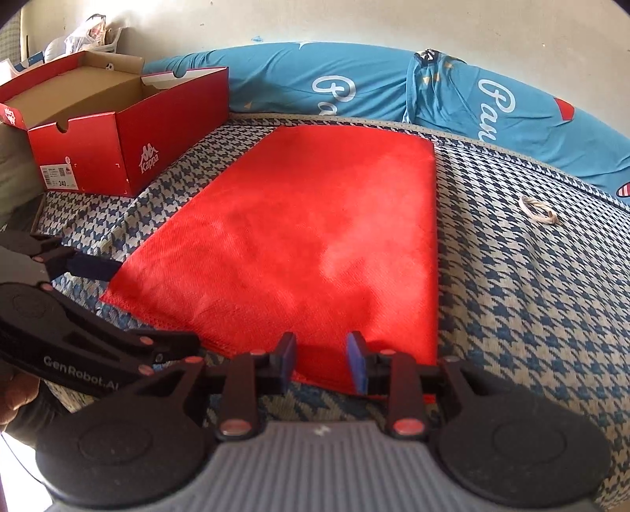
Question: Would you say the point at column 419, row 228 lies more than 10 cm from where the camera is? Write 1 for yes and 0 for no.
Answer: 1

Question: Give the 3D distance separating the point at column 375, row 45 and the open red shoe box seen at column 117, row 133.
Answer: From the point at column 375, row 45 to the open red shoe box seen at column 117, row 133 it is 52.3 cm.

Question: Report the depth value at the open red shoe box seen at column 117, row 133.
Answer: In camera coordinates, the open red shoe box seen at column 117, row 133 has a depth of 24.6 cm.

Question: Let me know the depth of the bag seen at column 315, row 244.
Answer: In camera coordinates, the bag seen at column 315, row 244 has a depth of 23.0 cm.

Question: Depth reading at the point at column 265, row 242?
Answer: The z-distance from the camera to the point at column 265, row 242 is 23.2 cm.

